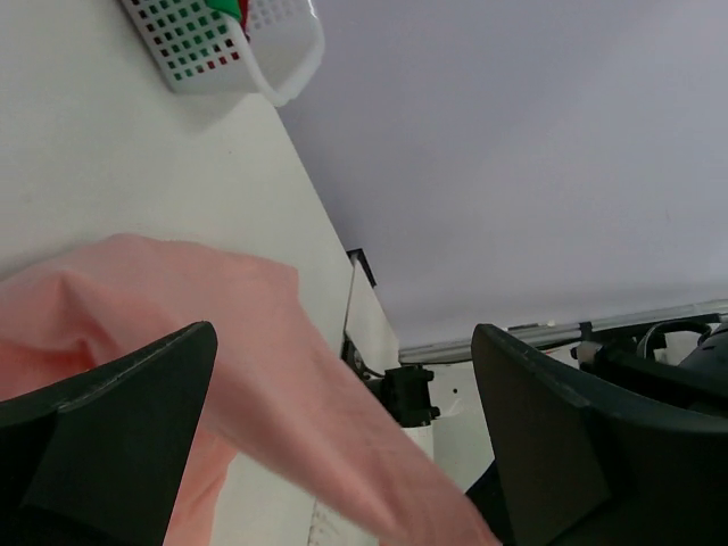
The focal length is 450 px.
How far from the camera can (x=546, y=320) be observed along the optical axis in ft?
3.145

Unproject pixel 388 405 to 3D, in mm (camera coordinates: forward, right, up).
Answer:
(621, 41, -175)

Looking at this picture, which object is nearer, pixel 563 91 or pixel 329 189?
pixel 563 91

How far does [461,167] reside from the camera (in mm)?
733

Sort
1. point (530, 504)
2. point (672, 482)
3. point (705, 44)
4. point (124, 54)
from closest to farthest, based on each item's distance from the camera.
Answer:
point (672, 482)
point (530, 504)
point (124, 54)
point (705, 44)

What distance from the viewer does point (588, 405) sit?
7.8 cm

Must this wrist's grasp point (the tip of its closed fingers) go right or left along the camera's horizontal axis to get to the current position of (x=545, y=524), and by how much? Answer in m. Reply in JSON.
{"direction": "right", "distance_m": 0.044}

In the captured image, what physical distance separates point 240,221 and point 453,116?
382 mm

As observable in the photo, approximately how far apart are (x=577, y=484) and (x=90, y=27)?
1.358 ft

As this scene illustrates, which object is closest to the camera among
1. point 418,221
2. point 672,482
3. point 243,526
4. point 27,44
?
point 672,482

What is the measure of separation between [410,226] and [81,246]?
23.95 inches

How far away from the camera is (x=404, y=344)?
3.447 ft

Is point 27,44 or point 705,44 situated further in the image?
point 705,44

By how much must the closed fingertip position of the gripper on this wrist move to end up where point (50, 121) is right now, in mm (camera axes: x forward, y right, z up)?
(133, -193, 119)

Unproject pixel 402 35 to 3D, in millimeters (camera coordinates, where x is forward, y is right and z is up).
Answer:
(607, 59, 336)

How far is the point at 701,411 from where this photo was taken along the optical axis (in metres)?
0.164

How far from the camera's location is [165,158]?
0.383 m

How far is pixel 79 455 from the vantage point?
0.256ft

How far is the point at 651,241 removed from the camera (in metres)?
0.798

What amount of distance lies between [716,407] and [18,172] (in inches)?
14.20

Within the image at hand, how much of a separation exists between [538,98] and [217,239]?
1.667ft

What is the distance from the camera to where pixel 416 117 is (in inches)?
26.88

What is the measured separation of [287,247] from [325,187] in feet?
0.774

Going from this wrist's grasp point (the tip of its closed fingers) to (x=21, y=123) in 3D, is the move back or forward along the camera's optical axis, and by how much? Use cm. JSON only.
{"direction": "forward", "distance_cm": 11.4}

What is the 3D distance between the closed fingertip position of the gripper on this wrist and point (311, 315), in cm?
46.6

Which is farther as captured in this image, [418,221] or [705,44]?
[418,221]

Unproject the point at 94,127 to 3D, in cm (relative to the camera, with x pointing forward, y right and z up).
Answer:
(31.6, -19.0, 10.9)
